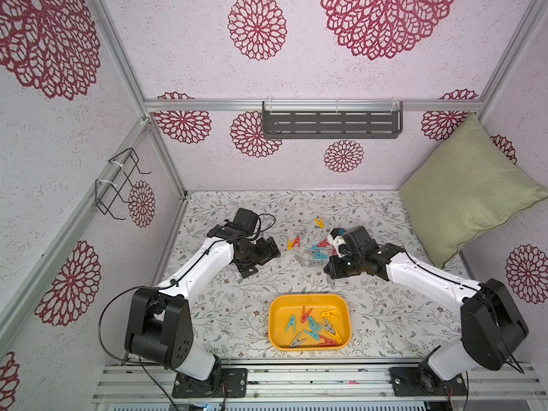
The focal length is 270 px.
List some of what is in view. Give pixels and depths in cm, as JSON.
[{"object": "teal clothespin", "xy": [292, 321], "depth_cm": 85.3}, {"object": "grey clothespin in tray", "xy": [294, 343], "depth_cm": 81.5}, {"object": "red clothespin back", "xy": [306, 314], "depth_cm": 87.3}, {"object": "red clothespin near tray", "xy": [327, 342], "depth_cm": 81.8}, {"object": "grey clothespin pile", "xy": [304, 260], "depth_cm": 100.2}, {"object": "yellow plastic storage tray", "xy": [297, 322], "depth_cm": 86.5}]
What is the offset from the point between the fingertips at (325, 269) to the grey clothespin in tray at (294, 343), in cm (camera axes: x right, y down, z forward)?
-9.7, 21.2, -5.3
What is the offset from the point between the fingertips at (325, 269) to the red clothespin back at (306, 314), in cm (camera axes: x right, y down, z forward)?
-6.0, 14.5, 0.6
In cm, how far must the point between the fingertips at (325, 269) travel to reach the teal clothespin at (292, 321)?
19.3
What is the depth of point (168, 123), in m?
1.01
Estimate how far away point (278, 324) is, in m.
0.86
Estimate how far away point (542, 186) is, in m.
0.74
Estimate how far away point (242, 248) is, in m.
0.65
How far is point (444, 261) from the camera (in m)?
0.97
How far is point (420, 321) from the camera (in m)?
0.87
